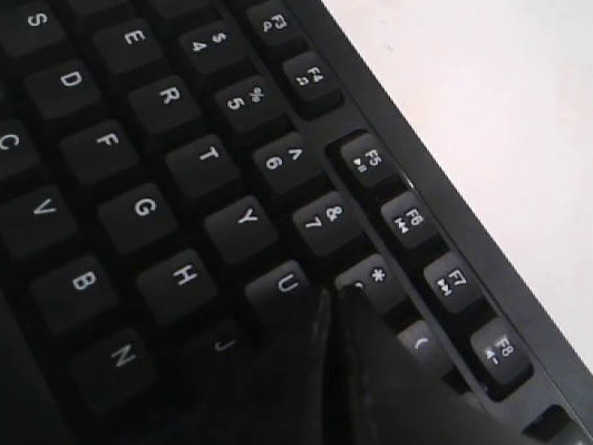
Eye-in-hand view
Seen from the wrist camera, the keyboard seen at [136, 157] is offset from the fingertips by 4.6 centimetres left.
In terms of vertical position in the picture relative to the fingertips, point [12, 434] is further down.
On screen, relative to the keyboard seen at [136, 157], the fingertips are lower.
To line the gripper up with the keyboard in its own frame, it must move 3.7 centimetres up.
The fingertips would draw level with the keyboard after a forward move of 2.8 centimetres.
